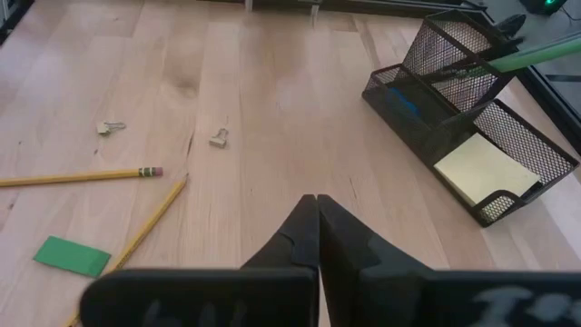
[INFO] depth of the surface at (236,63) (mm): 387
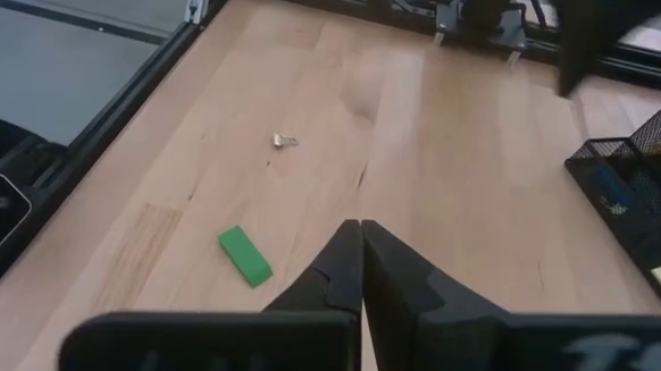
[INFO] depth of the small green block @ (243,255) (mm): 281
